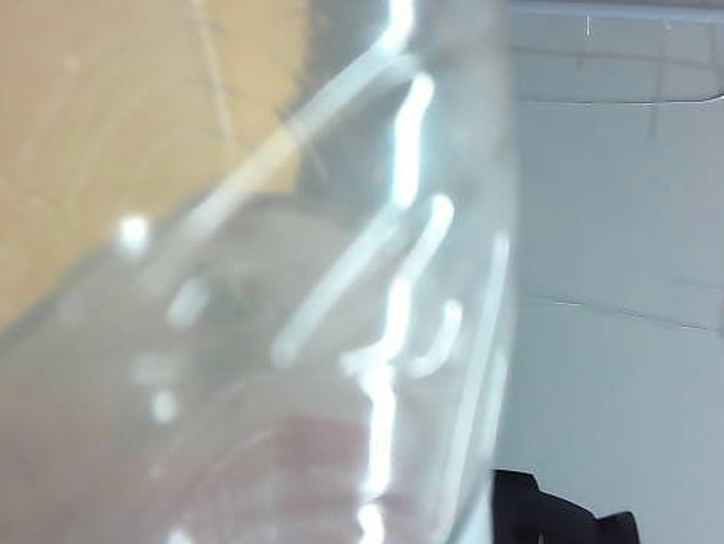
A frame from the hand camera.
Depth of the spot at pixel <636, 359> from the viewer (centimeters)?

160 cm or so.

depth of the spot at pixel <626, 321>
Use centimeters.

About 159 cm.

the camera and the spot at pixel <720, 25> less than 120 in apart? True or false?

True

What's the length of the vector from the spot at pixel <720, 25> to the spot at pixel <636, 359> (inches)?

Looks like 29 in.

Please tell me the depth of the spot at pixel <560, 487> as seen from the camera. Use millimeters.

About 1679 mm.

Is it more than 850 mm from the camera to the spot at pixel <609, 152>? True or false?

True

